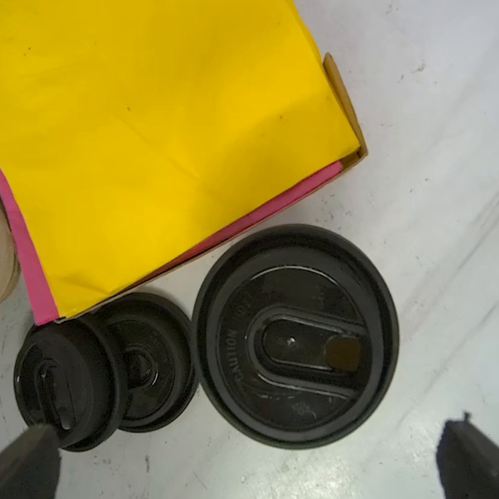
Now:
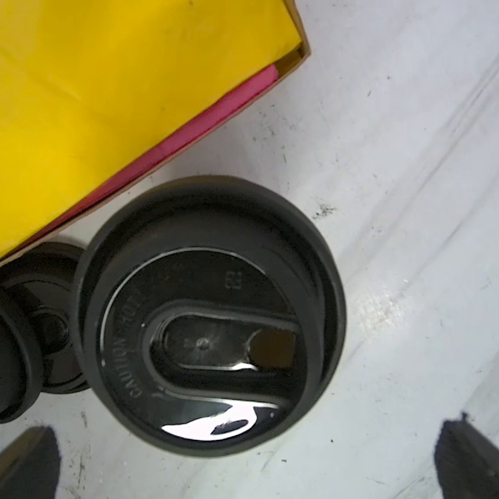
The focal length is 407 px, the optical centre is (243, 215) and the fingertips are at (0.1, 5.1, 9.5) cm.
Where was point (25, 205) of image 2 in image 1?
[145, 251]
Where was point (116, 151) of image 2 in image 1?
[218, 216]
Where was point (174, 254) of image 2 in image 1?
[276, 271]
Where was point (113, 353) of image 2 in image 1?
[227, 342]
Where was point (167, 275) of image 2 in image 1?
[270, 285]
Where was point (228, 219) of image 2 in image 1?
[315, 250]
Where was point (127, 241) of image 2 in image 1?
[241, 264]
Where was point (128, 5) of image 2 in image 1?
[238, 116]
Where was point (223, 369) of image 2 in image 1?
[305, 366]
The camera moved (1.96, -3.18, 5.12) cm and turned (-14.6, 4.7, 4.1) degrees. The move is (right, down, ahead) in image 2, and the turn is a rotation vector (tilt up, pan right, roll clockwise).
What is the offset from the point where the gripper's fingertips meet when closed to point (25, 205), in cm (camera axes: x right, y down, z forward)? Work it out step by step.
Match in image 1: (145, 251)
Lens distortion: small
Without the rotation = (145, 251) rotated by (14.6, -4.7, -4.1) degrees = (107, 155)
Disparity in x = 107 - 25 = 82 px
Pixels from centre = 107 - 243 = -136 px
Depth = (focal length * move right - pixels from centre * move ahead) / disparity = (407 * 1.96 - (-136) * 5.12) / 82 = (797.72 - (-696.32)) / 82 = 1494.04 / 82 = 18.2 cm
Right of the camera = (x - centre x) * depth / focal length = (25 - 243) * 18.2 / 407 = -9.7 cm
Down from the camera = (y - centre y) * depth / focal length = (205 - 215) * 18.2 / 407 = -0.4 cm
From the fingertips = (right, down, depth) - fingertips = (-9.7, -0.4, 18.2) - (0.1, 5.1, 9.5) = (-9.8, -5.5, 8.7) cm
Would the fingertips close on that exact spot? no
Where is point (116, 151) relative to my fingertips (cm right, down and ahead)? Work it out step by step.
Match in image 1: (218, 216)
Lens distortion: small
Without the rotation = (218, 216) rotated by (14.6, -4.7, -4.1) degrees = (179, 113)
Disparity in x = 179 - 116 = 63 px
Pixels from centre = 179 - 243 = -64 px
Depth = (focal length * move right - pixels from centre * move ahead) / disparity = (407 * 1.96 - (-64) * 5.12) / 63 = (797.72 - (-327.68)) / 63 = 1125.4 / 63 = 17.9 cm
Right of the camera ~ -5.6 cm
Down from the camera ~ -2.6 cm
From the fingertips = (right, down, depth) - fingertips = (-5.6, -2.6, 17.9) - (0.1, 5.1, 9.5) = (-5.7, -7.7, 8.4) cm
Would the fingertips close on that exact spot? no
